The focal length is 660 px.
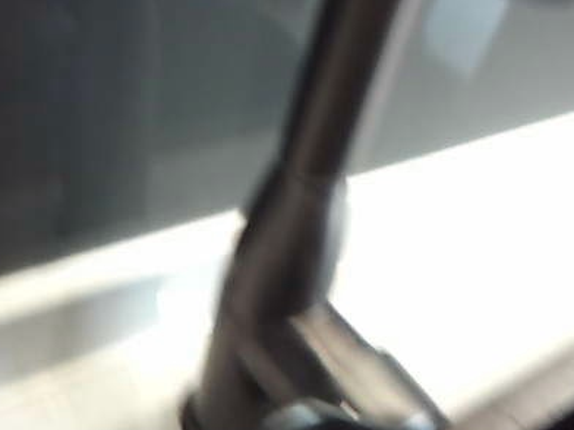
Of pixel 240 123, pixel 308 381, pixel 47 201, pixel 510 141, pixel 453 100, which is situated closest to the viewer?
pixel 308 381

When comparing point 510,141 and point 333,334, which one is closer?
point 333,334

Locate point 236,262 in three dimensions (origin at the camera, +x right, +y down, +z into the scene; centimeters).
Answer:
(-1.7, 1.6, 21.7)

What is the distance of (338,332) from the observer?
0.224 meters

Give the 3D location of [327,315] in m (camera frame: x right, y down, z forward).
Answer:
(0.014, 0.035, 0.229)

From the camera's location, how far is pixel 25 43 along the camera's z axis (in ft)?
0.654

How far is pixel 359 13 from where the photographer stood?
0.521 ft

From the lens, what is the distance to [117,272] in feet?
0.888

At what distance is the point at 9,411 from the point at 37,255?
7.0cm

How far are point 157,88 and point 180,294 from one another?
101mm

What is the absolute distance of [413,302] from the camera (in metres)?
0.367

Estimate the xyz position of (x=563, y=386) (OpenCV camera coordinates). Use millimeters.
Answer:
(139, 87, 339)

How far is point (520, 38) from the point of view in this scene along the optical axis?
1.217ft

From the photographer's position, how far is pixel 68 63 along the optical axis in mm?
212

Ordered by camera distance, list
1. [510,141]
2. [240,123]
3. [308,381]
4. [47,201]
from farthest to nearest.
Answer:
[510,141] → [240,123] → [47,201] → [308,381]

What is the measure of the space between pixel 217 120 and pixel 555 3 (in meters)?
0.215

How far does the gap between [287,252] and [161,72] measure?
3.22 inches

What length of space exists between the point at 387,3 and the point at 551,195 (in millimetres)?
367

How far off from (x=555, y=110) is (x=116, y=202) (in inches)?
12.59

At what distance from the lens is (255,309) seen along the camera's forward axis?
0.220m

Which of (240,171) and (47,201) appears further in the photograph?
(240,171)

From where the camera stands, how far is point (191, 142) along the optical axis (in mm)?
268

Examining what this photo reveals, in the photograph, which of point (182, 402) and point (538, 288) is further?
point (538, 288)
